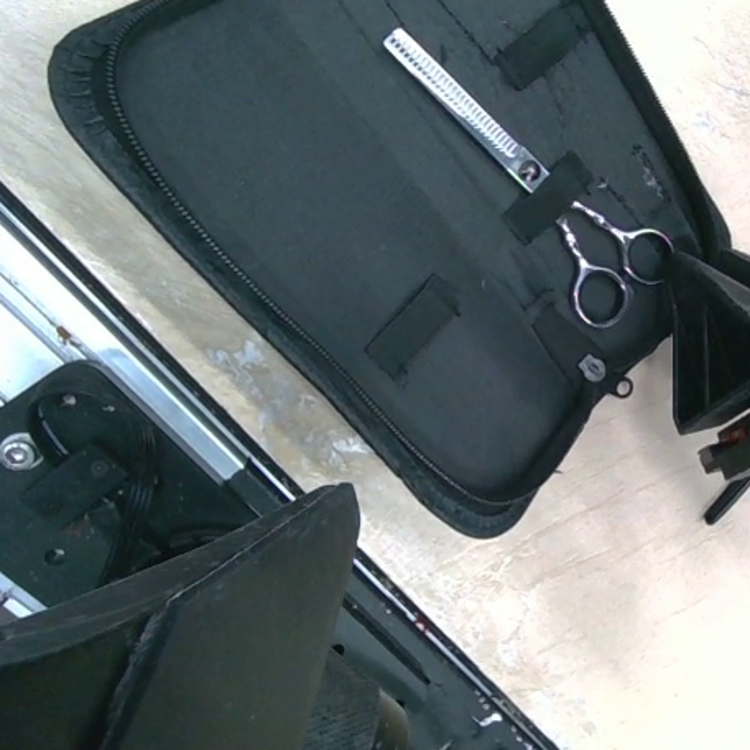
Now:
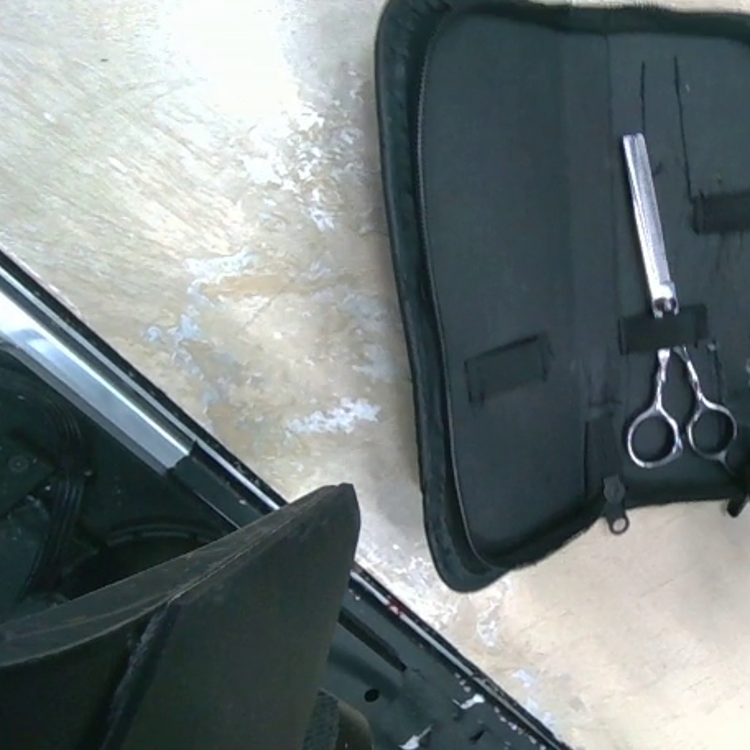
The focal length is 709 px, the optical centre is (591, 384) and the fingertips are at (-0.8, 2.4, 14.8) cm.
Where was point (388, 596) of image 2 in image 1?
[417, 612]
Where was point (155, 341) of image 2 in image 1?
[221, 363]
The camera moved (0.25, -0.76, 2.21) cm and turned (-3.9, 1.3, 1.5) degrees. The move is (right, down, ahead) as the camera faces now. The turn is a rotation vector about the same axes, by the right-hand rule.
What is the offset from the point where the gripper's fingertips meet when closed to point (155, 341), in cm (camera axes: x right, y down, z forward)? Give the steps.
In image 1: (221, 363)
Lens distortion: small
Without the rotation = (221, 363) rotated by (3.9, -1.3, -1.5) degrees = (198, 324)
Shift in x = 198 - 155 = 43 px
Pixels from centre = 198 - 591 = -393 px
Depth = (focal length * move right - pixels from centre * move ahead) / shift = (709 * 0.25 - (-393) * 2.21) / 43 = (177.25 - (-868.53)) / 43 = 1045.78 / 43 = 24.3 cm
Right of the camera ≈ -15.1 cm
Down from the camera ≈ -1.5 cm
Offset = (right, down, depth) - fingertips = (-15.1, -1.5, 24.3) - (-0.8, 2.4, 14.8) = (-14.3, -3.9, 9.5) cm
Would closing now pinch that exact spot? no
